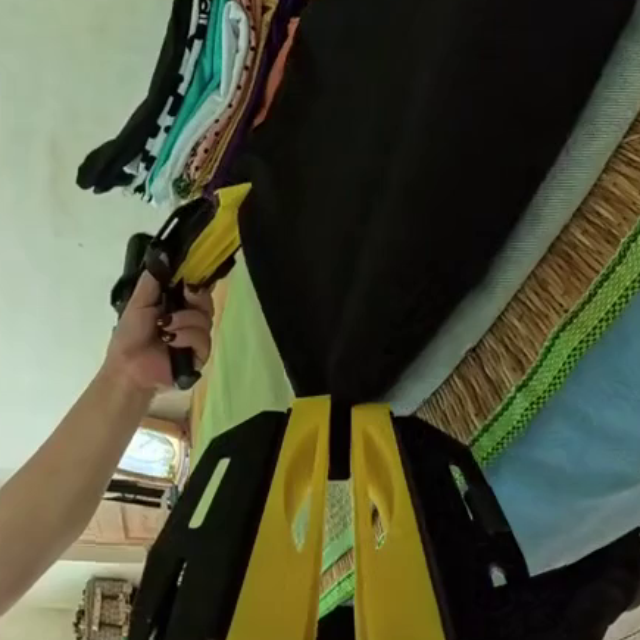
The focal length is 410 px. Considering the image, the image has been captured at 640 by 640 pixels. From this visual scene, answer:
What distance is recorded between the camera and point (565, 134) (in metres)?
0.154

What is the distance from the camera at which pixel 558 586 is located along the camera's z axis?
337 millimetres

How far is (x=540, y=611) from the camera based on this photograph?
1.014 feet

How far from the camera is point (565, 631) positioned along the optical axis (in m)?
0.295

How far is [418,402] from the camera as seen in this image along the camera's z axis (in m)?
0.218
